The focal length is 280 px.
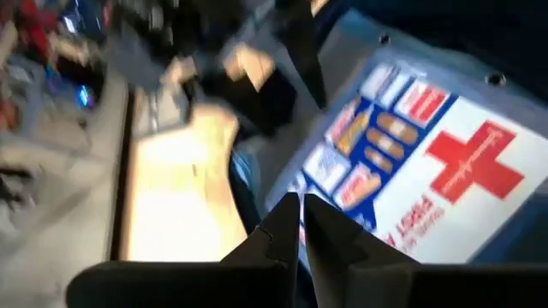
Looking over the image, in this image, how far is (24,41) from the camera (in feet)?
10.803

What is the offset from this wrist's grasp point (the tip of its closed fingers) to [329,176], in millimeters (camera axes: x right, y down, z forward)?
(29, -4, 92)

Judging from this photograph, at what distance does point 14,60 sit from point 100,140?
145.4 cm

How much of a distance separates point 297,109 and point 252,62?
0.217 meters

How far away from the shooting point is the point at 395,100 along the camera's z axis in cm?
18.6

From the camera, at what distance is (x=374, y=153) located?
18.5 cm

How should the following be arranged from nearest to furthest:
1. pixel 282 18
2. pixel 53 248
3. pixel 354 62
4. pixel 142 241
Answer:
pixel 282 18 → pixel 354 62 → pixel 142 241 → pixel 53 248

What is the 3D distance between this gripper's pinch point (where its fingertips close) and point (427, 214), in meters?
0.090

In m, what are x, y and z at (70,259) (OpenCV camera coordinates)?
(-1.959, 0.984, 2.615)

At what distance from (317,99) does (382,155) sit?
6.1cm

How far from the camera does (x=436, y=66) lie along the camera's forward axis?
0.177 metres

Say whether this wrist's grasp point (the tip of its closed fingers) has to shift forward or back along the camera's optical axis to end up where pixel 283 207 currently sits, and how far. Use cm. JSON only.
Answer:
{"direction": "back", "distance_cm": 2.1}

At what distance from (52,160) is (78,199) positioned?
4.610 ft

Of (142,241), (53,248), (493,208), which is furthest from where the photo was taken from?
(53,248)

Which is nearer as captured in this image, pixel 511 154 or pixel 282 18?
pixel 511 154

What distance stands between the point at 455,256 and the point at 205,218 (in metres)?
0.309

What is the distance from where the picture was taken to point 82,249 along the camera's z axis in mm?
2535

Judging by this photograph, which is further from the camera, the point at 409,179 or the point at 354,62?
the point at 354,62

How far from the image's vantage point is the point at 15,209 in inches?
156.78

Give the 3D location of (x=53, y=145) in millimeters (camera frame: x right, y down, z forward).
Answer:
(-2738, -132, 3375)

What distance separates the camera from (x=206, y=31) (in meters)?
0.187

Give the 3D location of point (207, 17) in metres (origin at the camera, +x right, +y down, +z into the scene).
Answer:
(-0.045, -0.092, 0.182)

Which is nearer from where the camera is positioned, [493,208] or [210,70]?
[493,208]

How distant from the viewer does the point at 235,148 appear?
0.268m

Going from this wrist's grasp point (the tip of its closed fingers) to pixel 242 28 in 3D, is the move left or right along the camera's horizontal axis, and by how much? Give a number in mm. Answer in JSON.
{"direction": "left", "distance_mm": 34}

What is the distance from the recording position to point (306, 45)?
0.196 m

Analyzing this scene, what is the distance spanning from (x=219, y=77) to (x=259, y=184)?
0.101 m
